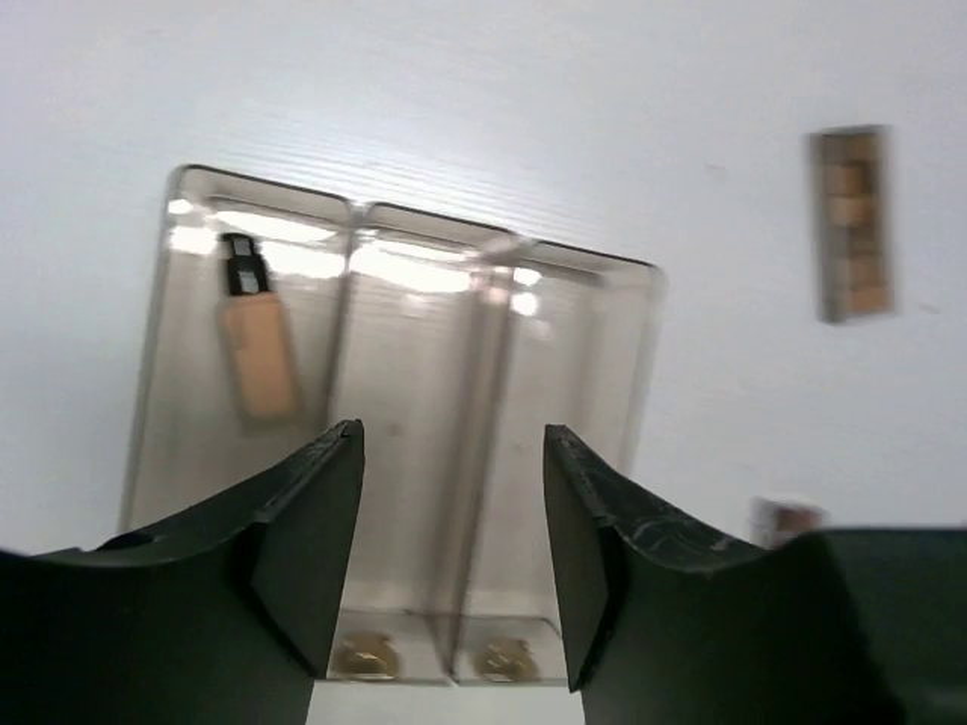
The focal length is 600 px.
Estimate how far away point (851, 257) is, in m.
0.40
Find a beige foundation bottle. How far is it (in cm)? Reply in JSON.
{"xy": [253, 317], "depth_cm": 28.3}
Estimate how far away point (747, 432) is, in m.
0.40
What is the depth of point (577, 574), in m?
0.10
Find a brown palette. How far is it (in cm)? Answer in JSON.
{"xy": [848, 154], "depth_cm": 38.9}
